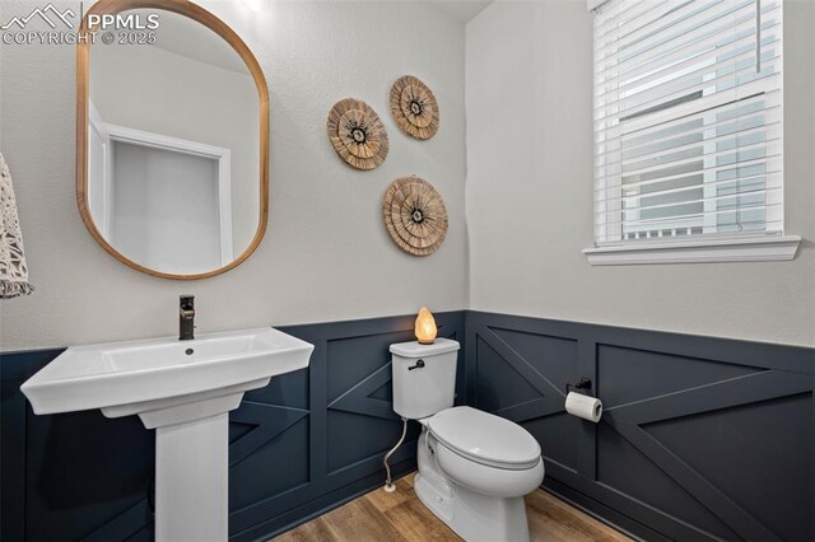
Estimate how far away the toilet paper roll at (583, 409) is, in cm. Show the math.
Edge pixels: (564, 400), (602, 412)
Real size ≈ 17.3 cm
Size in pixels = √((602 - 564)² + (412 - 400)²) = 40 px
Focal length ≈ 360 px
Depth = focal length · real size / size in pixels = 360 · 17.3 / 40 = 155.7 cm
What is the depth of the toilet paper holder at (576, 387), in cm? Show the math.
Edge pixels: (565, 384), (592, 387)
Real size ≈ 12.3 cm
Size in pixels = √((592 - 565)² + (387 - 384)²) = 27 px
Depth = focal length · real size / size in pixels = 360 · 12.3 / 27 = 164.0 cm
